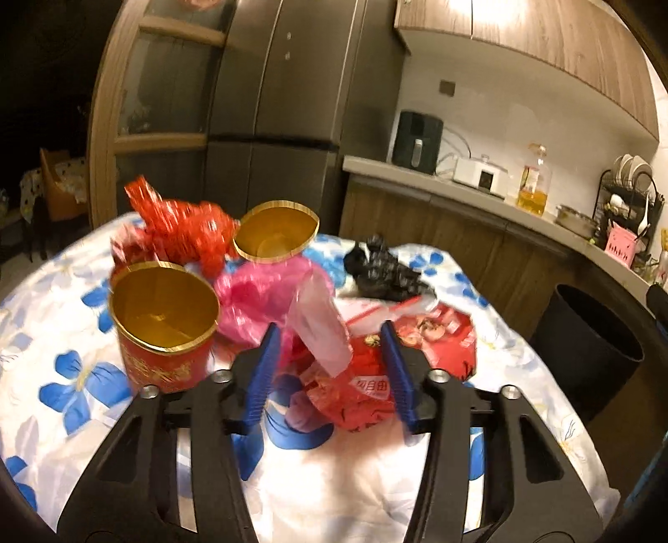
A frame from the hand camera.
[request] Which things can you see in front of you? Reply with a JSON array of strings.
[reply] ["red and gold cup", "gold-lined cup", "crumpled red bag", "pink plastic bag", "black crumpled bag", "red wrapper", "floral tablecloth", "refrigerator", "counter", "toaster", "bottle of amber liquid", "metal pot", "dish rack", "black bin", "cabinets"]
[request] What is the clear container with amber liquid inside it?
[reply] a bottle
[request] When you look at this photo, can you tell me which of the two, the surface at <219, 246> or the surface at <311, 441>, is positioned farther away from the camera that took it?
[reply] surface at <219, 246>
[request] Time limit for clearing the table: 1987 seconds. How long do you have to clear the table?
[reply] I have 1987 seconds to clear the table.
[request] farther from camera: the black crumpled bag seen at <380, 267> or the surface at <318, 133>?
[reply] surface at <318, 133>
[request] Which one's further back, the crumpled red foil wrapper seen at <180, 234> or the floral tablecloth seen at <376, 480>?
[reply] crumpled red foil wrapper
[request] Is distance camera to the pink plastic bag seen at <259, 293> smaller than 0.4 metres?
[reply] yes
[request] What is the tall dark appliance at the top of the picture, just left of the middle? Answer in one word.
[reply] refrigerator
